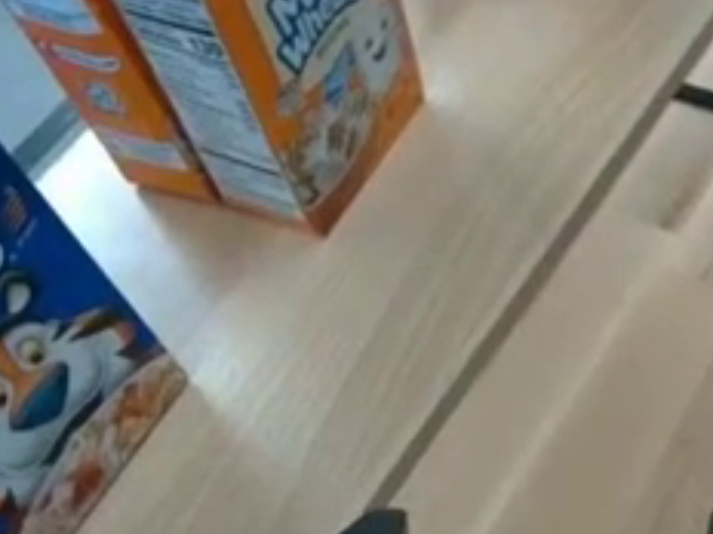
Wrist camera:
Of the point at column 158, row 78 and the point at column 548, row 403, the more remote from the camera is the point at column 548, row 403.
A straight line from the point at column 41, row 290 to the point at column 185, row 504 would be 8 cm long.
The actual distance between the point at column 176, row 112 and the point at column 548, row 403 is close to 22 cm.
In camera coordinates, the point at column 41, row 290 has a depth of 27 cm.
The camera's distance to the point at column 124, row 400 comes out to 30 cm.
